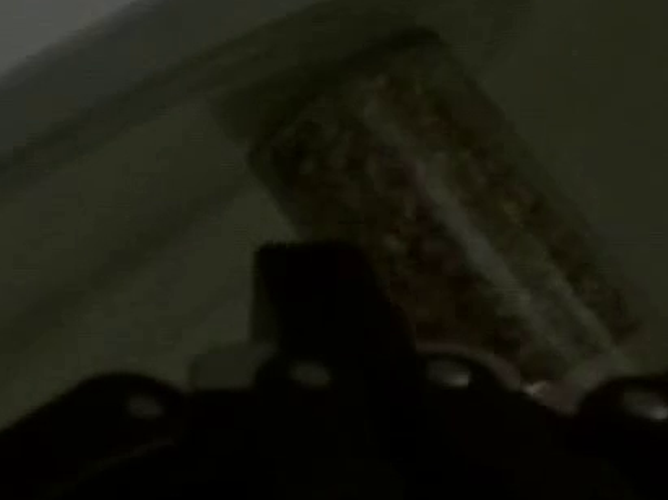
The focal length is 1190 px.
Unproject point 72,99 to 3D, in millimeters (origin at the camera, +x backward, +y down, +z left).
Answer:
(-147, -19, 33)

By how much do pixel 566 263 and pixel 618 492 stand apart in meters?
0.115

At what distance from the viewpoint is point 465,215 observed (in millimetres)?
216

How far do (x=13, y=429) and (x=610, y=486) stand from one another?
5.4 centimetres

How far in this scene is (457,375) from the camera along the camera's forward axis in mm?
134

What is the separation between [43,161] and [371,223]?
0.073 m

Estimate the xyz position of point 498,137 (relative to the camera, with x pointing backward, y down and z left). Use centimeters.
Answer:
(-22.6, -2.1, -2.9)

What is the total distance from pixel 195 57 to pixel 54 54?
3.6 centimetres

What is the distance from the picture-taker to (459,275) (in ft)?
0.706

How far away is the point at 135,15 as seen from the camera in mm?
136

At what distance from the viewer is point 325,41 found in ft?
0.651

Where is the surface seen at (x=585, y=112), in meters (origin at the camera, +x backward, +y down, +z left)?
(-0.340, -0.037, -0.066)

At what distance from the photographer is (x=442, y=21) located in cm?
23.4

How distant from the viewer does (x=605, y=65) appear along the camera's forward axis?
0.326m

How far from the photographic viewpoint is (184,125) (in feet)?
0.620

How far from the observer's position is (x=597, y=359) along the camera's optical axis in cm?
21.6

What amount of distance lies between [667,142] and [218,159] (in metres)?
0.149
